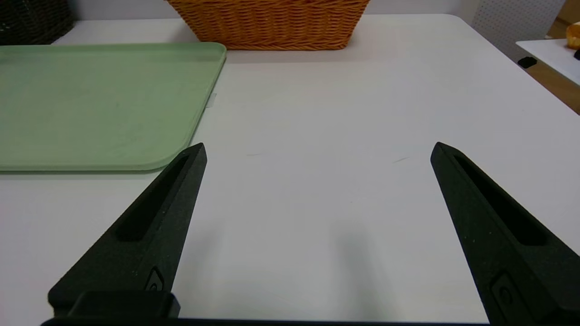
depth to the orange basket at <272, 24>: 0.408 meters
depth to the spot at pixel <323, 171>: 0.250 meters
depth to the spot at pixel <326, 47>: 0.440 meters
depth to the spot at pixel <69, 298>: 0.063 meters
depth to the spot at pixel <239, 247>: 0.197 meters
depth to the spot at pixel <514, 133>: 0.285 meters
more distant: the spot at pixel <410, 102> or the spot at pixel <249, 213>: the spot at pixel <410, 102>
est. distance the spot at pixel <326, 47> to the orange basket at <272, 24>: 0.087 meters
